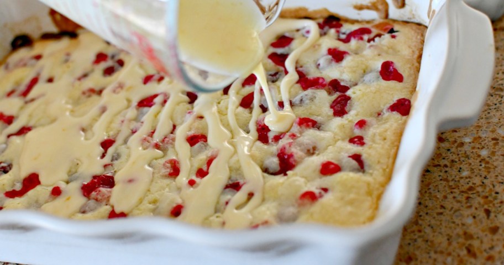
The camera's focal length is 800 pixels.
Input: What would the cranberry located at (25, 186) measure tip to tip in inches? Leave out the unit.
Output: 0.8
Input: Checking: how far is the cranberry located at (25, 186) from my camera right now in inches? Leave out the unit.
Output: 17.2
